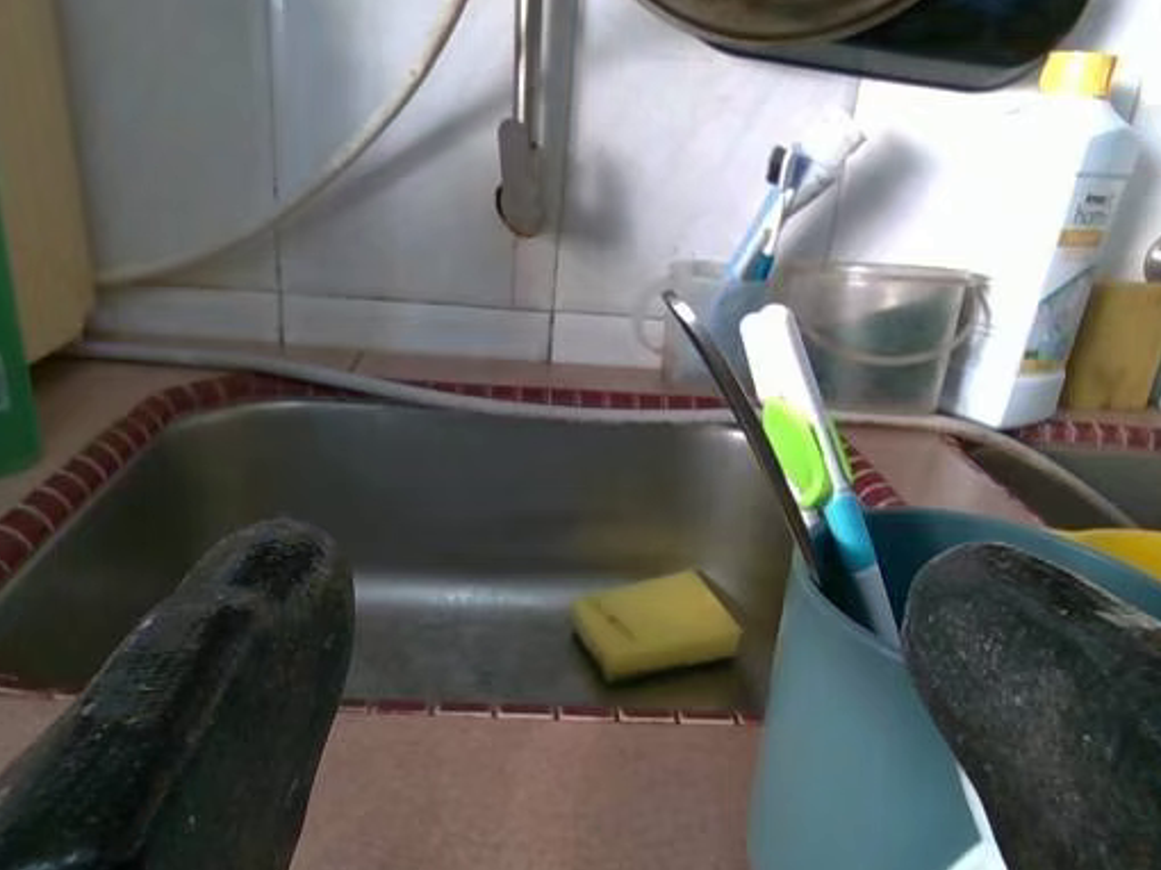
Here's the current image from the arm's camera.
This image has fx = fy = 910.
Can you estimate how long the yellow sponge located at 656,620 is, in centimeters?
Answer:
10 centimeters
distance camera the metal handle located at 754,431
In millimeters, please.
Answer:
205 millimeters
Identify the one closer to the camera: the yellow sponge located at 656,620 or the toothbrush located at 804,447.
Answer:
the toothbrush
